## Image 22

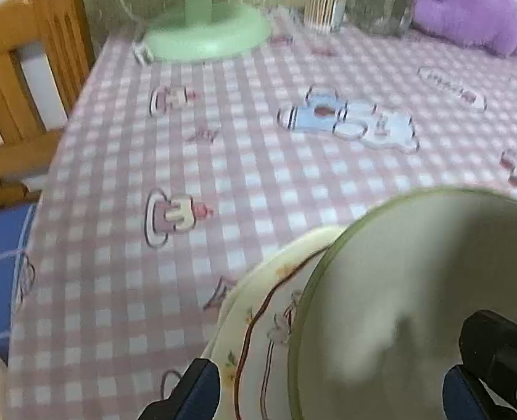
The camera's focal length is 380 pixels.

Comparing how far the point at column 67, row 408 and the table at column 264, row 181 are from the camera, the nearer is the point at column 67, row 408.
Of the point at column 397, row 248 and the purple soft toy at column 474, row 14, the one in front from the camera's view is the point at column 397, row 248.
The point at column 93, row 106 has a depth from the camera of 38.1 cm.
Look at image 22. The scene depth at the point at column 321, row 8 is 46.4 cm.
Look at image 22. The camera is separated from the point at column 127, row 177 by 31.0 cm.
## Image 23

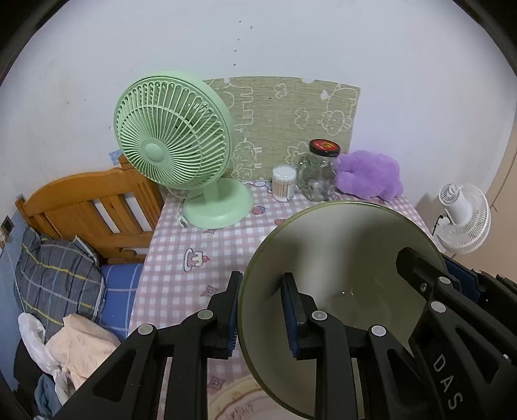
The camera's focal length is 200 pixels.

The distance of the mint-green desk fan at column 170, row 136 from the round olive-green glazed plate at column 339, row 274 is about 25.0 cm.
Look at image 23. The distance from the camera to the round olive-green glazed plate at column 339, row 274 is 13.1 cm.
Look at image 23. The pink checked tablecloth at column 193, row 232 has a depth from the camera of 41.5 cm.
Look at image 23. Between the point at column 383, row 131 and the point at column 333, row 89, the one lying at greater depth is the point at column 383, row 131.
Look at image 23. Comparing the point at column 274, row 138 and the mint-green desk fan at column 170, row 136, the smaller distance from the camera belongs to the mint-green desk fan at column 170, row 136.
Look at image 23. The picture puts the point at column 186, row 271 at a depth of 35.0 cm.
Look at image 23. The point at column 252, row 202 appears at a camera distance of 47.2 cm.
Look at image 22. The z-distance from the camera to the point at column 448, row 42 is 50.7 cm.
